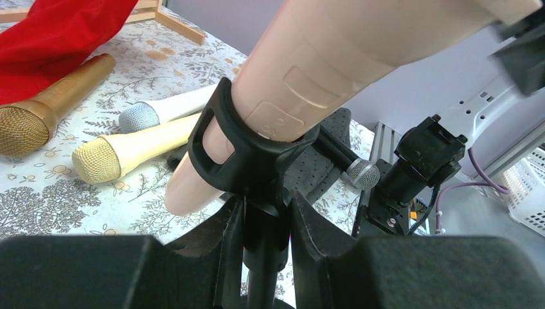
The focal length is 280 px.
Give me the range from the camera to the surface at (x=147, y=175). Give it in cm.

32.7

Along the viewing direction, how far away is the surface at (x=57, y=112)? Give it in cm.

30.3

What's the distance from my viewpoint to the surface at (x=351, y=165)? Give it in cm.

46.9

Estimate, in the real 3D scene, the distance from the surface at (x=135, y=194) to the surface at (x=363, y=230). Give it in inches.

12.2

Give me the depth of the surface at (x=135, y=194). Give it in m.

0.303

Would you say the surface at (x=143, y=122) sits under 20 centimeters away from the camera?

No

